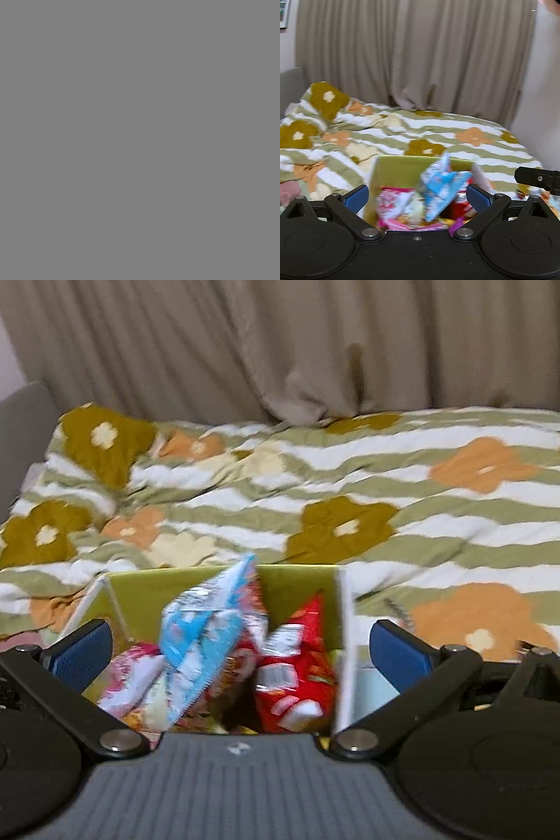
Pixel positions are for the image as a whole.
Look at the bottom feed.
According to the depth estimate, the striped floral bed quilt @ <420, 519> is 0.789 m from the camera.
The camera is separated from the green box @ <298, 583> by 0.349 m.
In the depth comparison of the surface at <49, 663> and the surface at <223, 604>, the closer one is the surface at <49, 663>.
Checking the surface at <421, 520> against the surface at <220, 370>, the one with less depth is the surface at <421, 520>.
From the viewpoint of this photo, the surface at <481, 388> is 1.160 m away.
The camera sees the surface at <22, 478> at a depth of 1.166 m.
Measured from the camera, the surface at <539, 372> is 1.048 m away.
